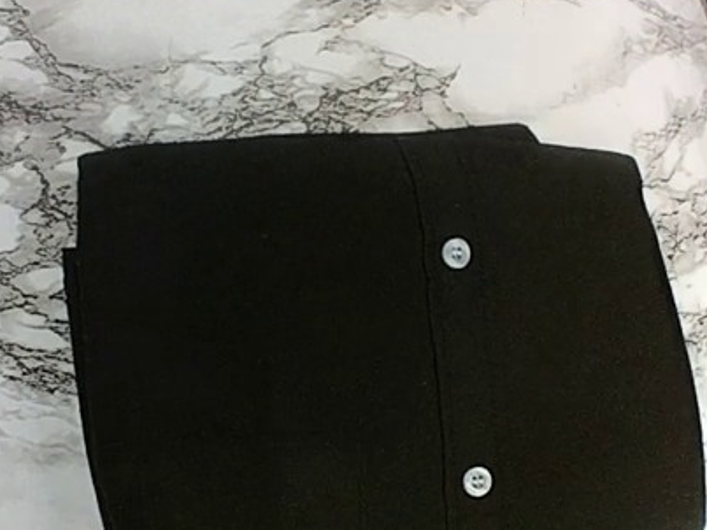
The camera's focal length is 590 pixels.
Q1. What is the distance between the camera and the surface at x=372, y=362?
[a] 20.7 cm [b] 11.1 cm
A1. a

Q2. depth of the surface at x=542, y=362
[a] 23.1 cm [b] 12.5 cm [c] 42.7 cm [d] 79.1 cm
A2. a

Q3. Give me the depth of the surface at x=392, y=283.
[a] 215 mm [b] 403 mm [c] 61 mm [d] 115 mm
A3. a

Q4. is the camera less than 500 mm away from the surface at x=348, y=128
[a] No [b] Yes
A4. b

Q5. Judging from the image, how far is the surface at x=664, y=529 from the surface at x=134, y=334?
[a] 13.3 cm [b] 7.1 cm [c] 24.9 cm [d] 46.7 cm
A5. c

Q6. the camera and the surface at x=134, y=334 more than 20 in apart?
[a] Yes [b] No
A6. b

